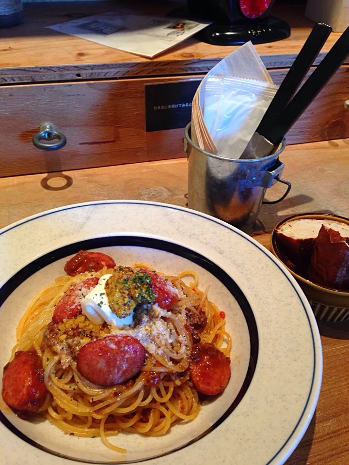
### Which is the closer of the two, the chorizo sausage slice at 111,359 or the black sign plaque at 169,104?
the chorizo sausage slice

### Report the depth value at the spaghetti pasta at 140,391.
41.4 centimeters

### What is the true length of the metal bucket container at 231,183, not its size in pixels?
9.4 centimeters

